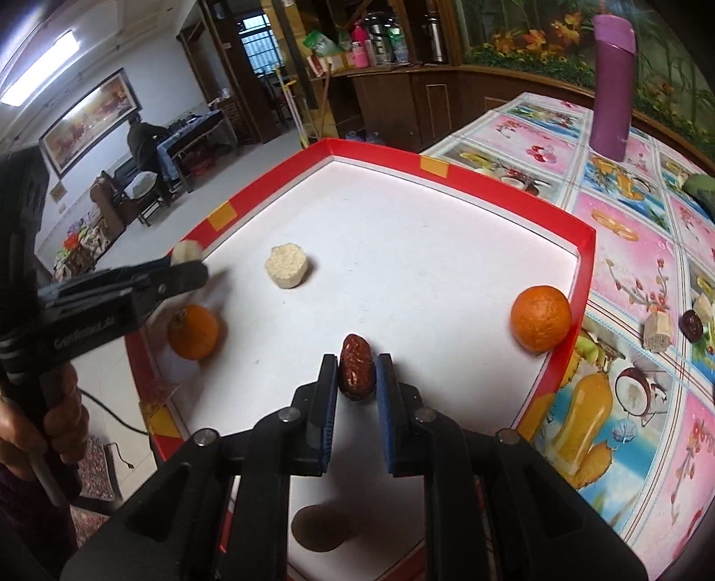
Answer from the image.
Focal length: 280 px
Along the camera's viewing axis, the dark red date at (355, 367) is 0.11 meters out.
As far as I can tell, point (129, 314) is 0.09 meters from the camera.
Looking at point (353, 437) and point (270, 111), what sits nearer the lens is point (353, 437).
